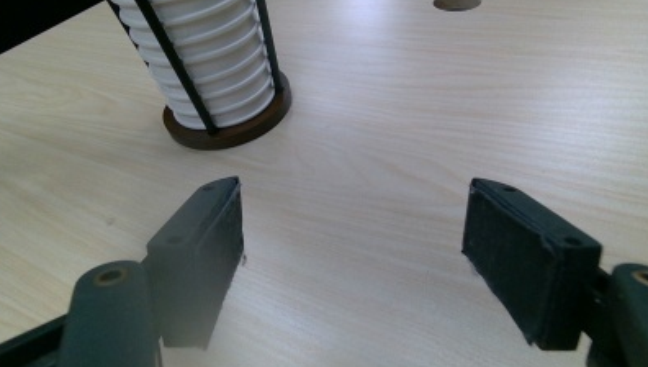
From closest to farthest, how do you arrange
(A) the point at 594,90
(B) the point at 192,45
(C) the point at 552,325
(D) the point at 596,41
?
(C) the point at 552,325
(B) the point at 192,45
(A) the point at 594,90
(D) the point at 596,41

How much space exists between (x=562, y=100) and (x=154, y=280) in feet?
0.919

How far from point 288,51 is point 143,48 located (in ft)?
0.513

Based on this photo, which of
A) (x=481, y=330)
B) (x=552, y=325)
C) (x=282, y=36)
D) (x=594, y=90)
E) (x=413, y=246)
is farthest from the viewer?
(x=282, y=36)

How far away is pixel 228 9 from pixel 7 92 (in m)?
0.335

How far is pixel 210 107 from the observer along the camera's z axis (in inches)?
9.93

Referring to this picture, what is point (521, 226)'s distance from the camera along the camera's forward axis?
0.077 metres

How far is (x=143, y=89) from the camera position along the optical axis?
34.7 centimetres

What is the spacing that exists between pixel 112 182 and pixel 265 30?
0.519 ft

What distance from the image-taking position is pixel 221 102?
25.2 cm

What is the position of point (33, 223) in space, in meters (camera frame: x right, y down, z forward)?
(-0.200, 0.028, 0.242)

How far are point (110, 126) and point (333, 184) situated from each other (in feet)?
0.711

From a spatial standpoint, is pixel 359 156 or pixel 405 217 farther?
pixel 359 156

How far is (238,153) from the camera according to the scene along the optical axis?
26.1 centimetres

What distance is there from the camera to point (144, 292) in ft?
0.200

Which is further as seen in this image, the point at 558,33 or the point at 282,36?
the point at 282,36

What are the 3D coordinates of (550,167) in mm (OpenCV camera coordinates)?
(135, -9, 211)

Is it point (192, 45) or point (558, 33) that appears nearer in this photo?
point (192, 45)

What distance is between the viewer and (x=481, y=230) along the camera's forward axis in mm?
93

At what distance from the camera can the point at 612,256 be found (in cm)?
17.0

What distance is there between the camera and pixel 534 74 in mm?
274

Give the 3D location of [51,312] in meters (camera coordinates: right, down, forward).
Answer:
(-0.149, 0.070, 0.193)

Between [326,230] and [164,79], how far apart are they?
0.154 metres
